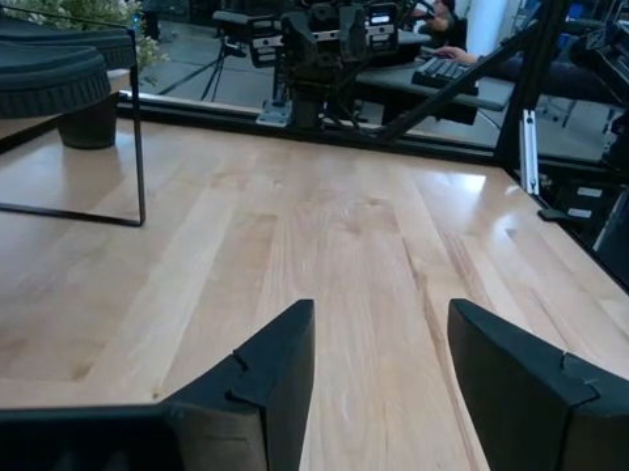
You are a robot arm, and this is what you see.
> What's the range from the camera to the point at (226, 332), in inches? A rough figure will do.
12 in
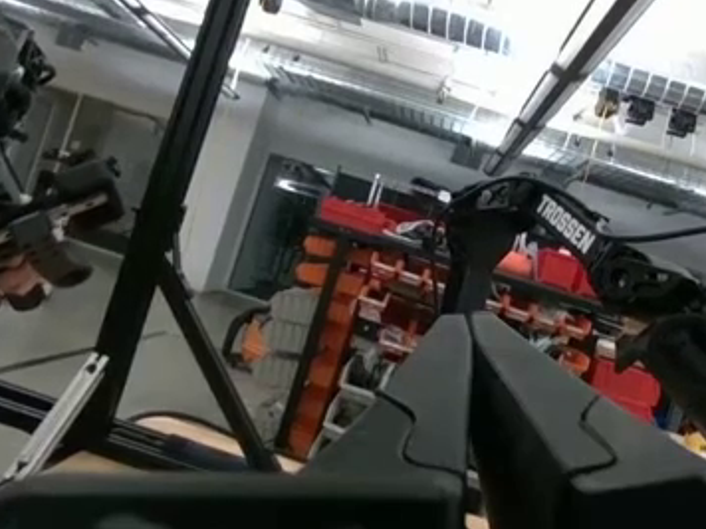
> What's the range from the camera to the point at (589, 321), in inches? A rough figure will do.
83 in
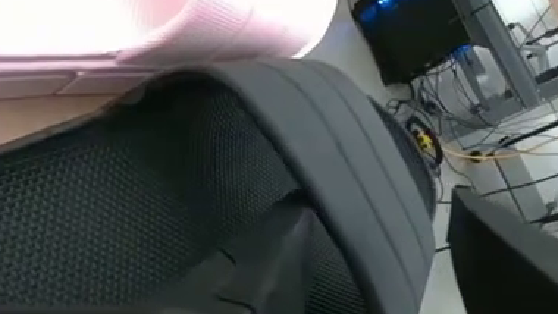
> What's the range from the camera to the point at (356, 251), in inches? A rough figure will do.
4 in
